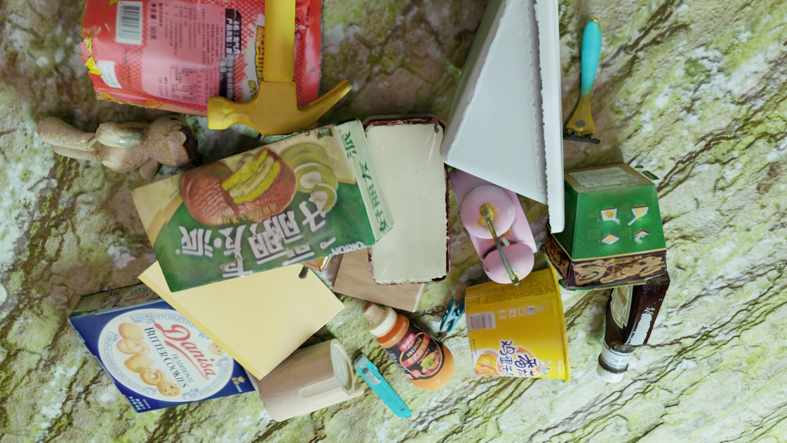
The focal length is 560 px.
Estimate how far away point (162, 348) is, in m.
0.708
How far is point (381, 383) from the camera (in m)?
0.808
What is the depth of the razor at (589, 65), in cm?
56.5
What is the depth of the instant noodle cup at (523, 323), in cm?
68.3
